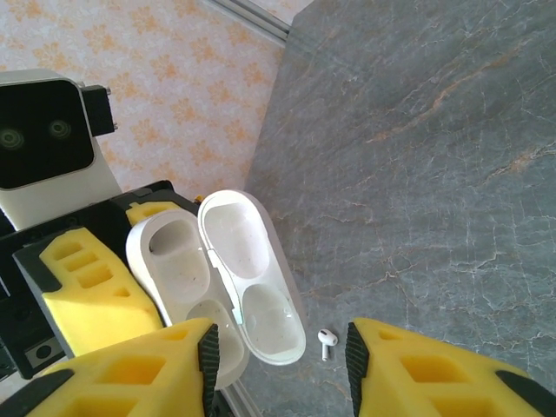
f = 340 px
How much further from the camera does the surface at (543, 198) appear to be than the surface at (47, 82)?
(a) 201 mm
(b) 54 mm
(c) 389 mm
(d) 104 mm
d
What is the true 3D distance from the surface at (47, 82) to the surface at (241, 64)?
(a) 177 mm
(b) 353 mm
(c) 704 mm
c
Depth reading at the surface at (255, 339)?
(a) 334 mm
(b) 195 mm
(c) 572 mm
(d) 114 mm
d
